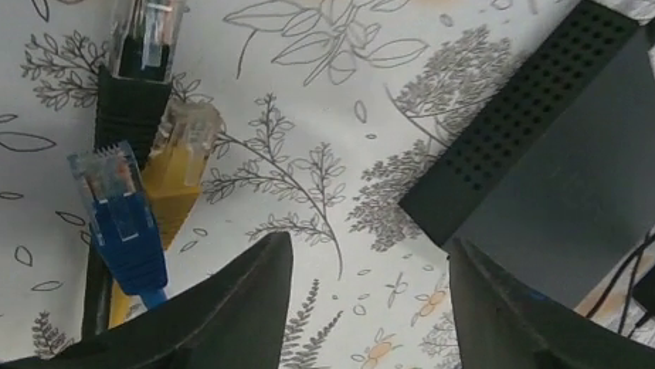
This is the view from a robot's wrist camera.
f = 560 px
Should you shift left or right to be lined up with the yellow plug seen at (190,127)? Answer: left
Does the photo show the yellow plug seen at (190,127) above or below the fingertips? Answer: above
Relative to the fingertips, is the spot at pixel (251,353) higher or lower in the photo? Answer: lower
